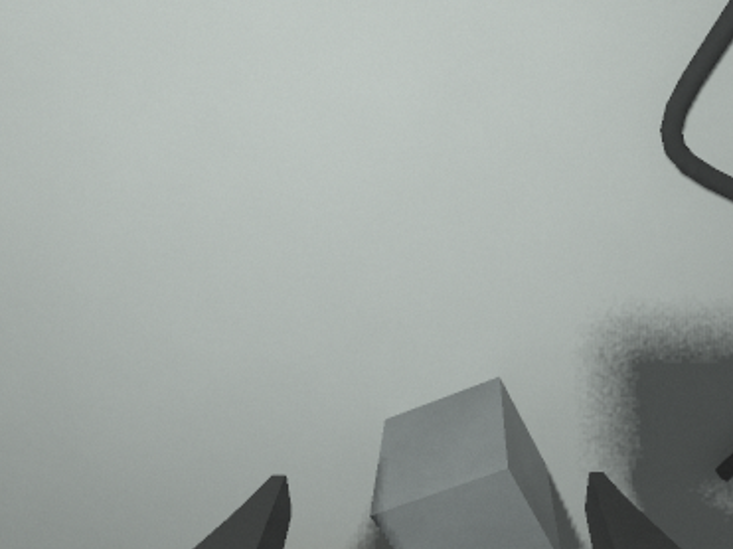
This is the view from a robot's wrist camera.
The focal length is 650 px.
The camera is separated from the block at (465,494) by 8.5 inches.
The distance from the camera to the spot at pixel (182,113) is 8.8 inches.
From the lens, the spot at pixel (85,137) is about 9.1 inches away.
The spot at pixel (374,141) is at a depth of 8.6 inches.
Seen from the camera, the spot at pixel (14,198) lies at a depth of 9.6 inches.
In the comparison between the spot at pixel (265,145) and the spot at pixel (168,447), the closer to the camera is the spot at pixel (265,145).
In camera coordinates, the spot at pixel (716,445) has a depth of 10.1 inches.
